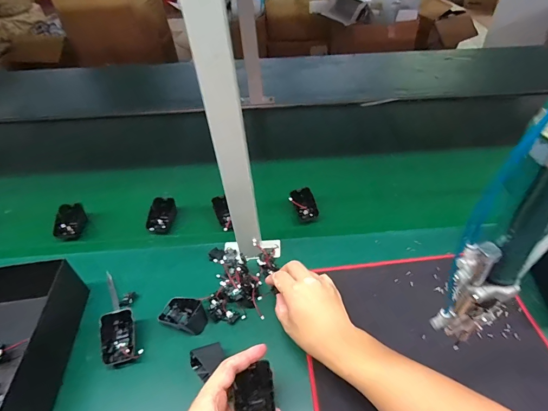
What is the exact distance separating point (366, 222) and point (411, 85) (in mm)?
667

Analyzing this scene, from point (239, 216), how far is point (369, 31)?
56.17 inches

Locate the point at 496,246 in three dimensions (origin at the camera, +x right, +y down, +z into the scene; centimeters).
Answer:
(18.7, 3.4, 26.9)

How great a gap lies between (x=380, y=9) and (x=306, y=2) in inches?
14.74

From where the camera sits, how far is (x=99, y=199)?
0.733 metres

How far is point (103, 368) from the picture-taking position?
0.499 metres

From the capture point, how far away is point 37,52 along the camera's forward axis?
1.926m

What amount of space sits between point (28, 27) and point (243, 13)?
182.8 centimetres

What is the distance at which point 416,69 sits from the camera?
1.092 meters

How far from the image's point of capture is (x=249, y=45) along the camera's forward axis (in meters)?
0.862

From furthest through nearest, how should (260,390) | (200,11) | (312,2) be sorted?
1. (312,2)
2. (260,390)
3. (200,11)

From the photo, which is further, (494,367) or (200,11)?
(494,367)

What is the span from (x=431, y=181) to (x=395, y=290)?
245 millimetres

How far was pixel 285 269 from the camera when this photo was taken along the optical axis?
0.487m

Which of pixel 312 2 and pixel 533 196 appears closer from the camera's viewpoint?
pixel 533 196

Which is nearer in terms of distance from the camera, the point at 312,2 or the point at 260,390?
the point at 260,390

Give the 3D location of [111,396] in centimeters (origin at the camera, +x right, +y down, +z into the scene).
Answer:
(-21.6, 25.7, 47.8)

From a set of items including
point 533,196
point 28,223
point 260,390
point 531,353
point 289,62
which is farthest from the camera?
point 289,62

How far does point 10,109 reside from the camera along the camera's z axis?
1.141 meters

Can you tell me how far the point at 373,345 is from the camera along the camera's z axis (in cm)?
40.2

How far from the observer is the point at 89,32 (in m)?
1.531

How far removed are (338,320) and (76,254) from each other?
1.583 ft

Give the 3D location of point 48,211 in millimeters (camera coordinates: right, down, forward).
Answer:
(-444, 12, 721)
